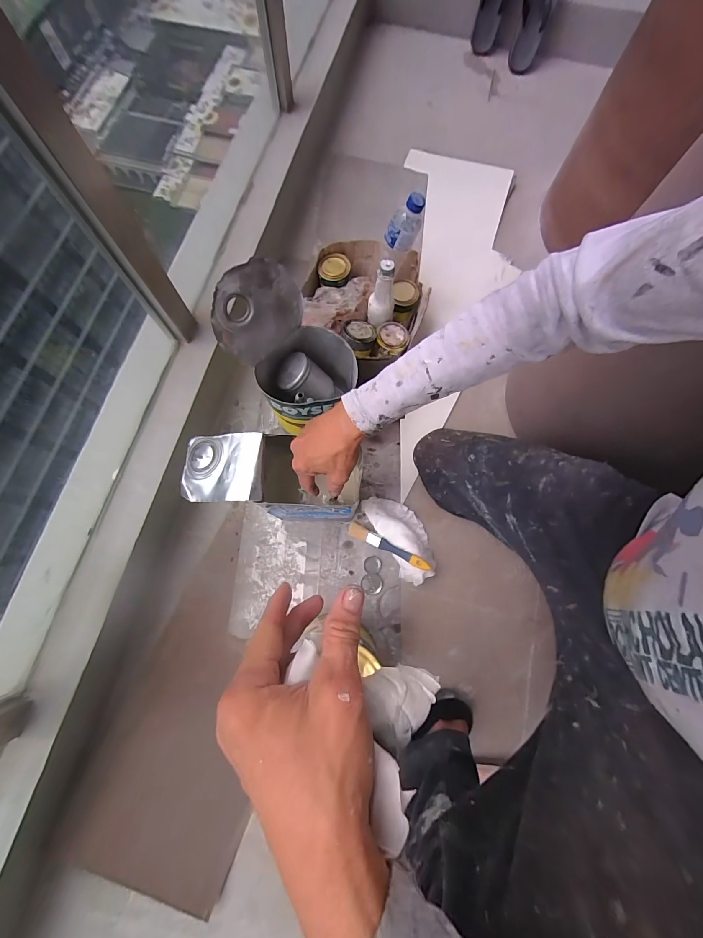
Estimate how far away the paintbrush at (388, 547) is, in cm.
65.3
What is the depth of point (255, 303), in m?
0.510
